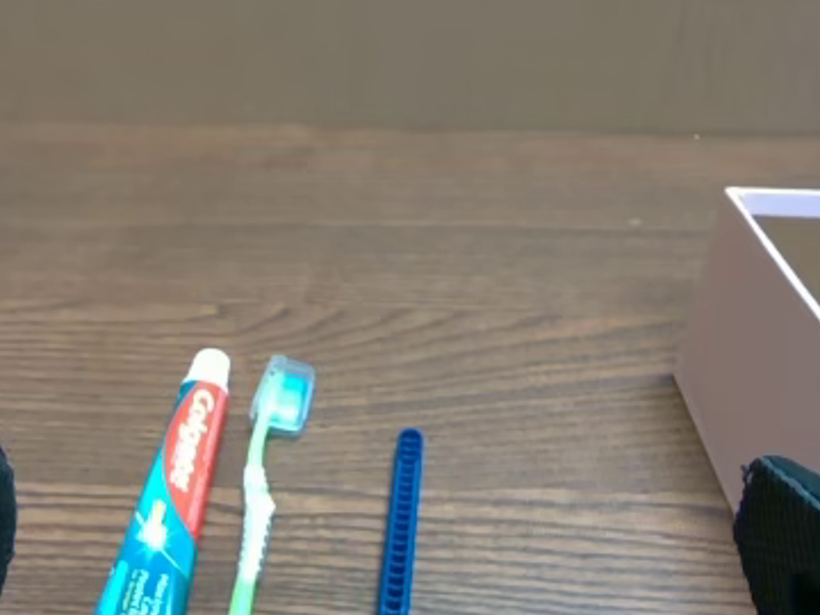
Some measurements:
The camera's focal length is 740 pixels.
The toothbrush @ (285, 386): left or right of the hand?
left
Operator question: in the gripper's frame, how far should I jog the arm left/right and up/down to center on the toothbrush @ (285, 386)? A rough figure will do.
left: 4 cm / down: 14 cm
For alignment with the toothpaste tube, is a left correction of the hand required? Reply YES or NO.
YES
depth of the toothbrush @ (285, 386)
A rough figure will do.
33 cm
